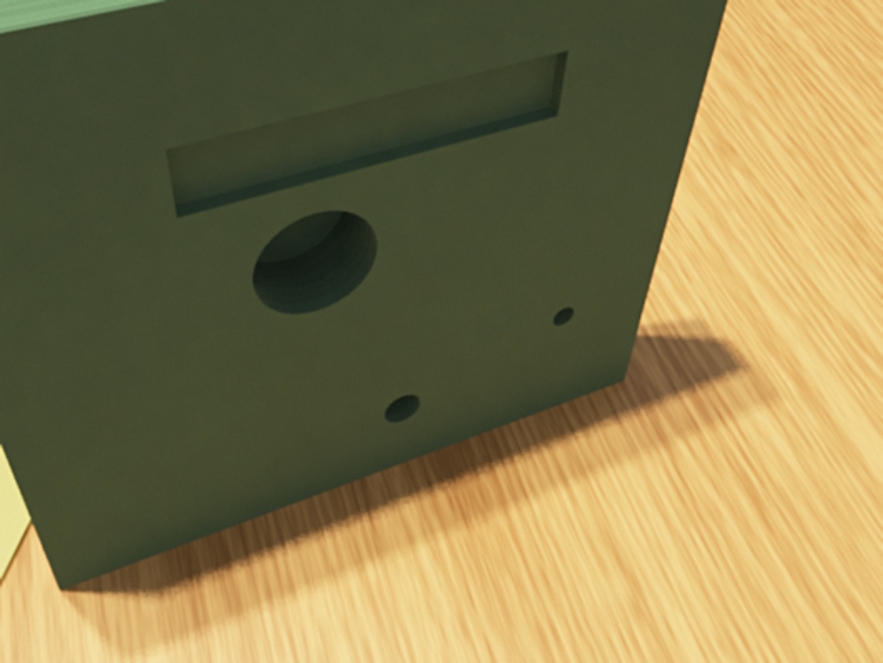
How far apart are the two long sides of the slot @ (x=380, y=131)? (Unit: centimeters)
1.6 cm
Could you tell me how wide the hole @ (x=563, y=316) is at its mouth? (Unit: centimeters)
0.6 cm
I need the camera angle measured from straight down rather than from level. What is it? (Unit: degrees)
43 deg
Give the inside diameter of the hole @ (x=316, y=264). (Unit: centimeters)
2.8 cm
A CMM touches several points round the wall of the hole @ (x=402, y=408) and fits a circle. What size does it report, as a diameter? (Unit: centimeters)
1.0 cm
